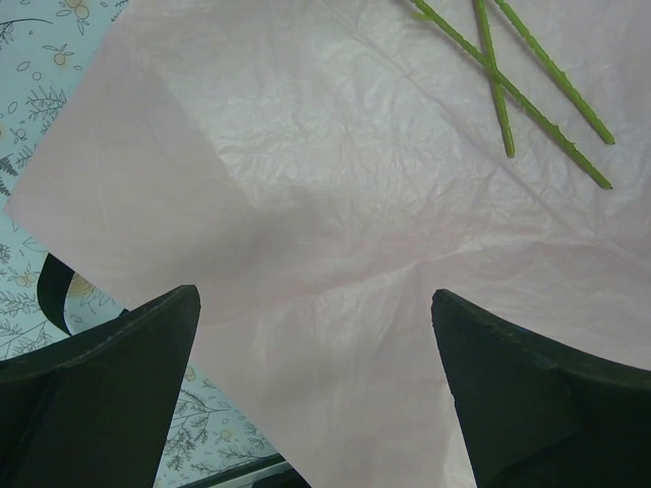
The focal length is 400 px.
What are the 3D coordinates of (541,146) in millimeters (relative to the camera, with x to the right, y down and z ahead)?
(160, -72, 282)

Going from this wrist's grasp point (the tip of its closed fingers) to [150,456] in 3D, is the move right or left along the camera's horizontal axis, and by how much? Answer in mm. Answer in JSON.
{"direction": "left", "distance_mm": 45}

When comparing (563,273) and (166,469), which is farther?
(166,469)

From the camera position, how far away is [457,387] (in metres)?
0.124

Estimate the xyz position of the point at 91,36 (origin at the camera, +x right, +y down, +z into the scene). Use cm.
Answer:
(-16.1, -15.1, 28.1)

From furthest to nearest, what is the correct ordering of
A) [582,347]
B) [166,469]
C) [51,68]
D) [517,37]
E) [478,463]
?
[166,469] > [582,347] > [51,68] > [517,37] > [478,463]

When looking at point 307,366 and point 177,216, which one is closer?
point 177,216

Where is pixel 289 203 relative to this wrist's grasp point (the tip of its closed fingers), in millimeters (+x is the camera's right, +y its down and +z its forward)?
(-20, -51, 153)

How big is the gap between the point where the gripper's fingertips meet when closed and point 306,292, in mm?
170

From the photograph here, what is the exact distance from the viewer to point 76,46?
28.3 cm

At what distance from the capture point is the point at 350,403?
0.311 metres

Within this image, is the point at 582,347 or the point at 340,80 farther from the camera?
the point at 582,347

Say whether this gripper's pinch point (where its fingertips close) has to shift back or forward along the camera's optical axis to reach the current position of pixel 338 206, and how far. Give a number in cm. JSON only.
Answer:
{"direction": "forward", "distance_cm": 15.1}

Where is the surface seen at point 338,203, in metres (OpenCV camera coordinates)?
(0.015, -0.033, 0.300)

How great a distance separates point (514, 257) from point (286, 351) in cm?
19.5

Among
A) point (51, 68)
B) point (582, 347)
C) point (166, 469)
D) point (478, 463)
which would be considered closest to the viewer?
point (478, 463)

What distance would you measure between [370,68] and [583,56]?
143 mm

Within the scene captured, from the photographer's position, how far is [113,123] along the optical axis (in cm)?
29.4

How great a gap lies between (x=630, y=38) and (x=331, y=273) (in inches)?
10.19

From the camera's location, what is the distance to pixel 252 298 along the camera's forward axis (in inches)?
12.68

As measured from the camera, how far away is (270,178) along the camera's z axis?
0.298m

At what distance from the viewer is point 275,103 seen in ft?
0.935

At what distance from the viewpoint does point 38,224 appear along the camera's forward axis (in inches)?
12.12

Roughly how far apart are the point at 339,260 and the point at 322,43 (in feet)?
0.513

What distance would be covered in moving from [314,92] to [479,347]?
0.227 m

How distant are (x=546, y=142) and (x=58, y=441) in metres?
0.317

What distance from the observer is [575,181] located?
0.940ft
